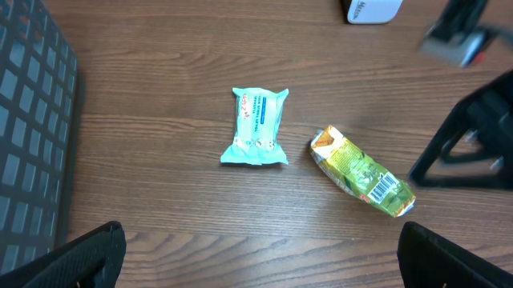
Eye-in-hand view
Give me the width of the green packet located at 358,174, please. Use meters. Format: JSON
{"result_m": 0.050}
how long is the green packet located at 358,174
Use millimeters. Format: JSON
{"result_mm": 136}
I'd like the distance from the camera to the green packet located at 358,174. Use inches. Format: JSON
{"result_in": 12.2}
